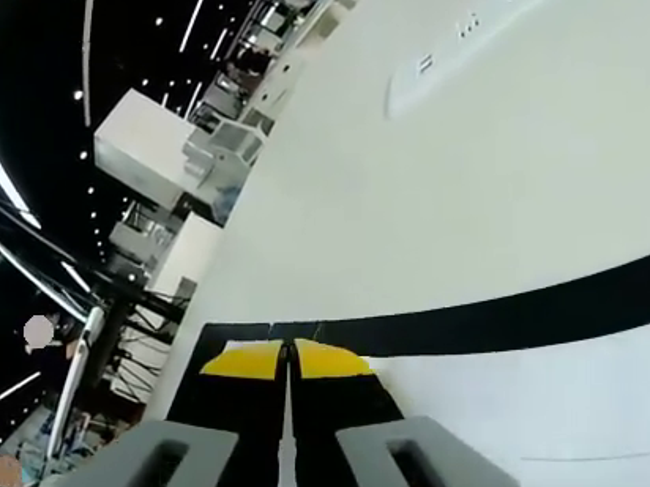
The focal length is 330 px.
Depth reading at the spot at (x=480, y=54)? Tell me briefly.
Estimated at 13.5 cm.
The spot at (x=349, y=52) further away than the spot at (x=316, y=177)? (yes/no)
Yes.
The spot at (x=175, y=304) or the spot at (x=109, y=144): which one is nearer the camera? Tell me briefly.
Going with the spot at (x=175, y=304).
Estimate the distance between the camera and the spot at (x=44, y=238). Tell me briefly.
48.7 cm, roughly.
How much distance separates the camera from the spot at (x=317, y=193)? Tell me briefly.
Roughly 24.4 cm from the viewpoint.
